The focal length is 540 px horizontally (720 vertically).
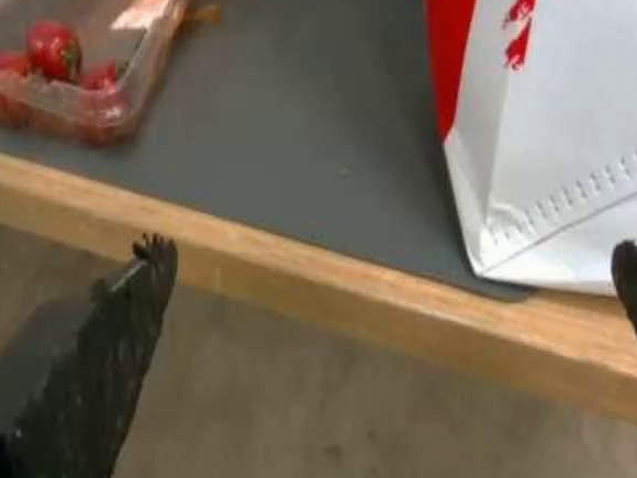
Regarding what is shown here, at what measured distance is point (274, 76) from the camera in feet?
1.004

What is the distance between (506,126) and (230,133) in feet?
0.475

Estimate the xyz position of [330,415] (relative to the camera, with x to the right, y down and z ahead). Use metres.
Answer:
(0.024, 0.255, 1.015)

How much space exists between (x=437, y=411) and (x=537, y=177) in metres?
0.880

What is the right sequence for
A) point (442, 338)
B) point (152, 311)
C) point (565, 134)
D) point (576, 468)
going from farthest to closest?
point (576, 468) > point (442, 338) > point (565, 134) > point (152, 311)

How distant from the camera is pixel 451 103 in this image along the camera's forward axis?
0.716 ft

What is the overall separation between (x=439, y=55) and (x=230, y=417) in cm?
88.7

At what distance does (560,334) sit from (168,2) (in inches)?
9.41

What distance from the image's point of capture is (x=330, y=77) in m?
0.305

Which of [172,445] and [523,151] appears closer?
[523,151]

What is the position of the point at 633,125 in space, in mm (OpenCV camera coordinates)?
(104, -28, 169)

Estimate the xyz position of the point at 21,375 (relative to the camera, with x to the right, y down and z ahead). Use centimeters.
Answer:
(-4.5, 1.6, 8.3)

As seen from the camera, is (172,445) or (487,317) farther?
(172,445)

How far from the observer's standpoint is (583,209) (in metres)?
0.190

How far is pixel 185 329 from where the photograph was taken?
114.3 centimetres

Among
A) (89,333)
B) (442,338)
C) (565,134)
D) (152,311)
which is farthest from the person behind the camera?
(442,338)

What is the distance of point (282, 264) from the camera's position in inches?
9.20

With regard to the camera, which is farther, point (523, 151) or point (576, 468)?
point (576, 468)

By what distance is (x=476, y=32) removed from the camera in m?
0.191

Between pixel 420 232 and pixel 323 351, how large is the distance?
2.894 ft

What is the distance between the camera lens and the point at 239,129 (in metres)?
0.280

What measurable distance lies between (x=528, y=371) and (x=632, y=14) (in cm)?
10.7

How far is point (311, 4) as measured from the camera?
1.149ft
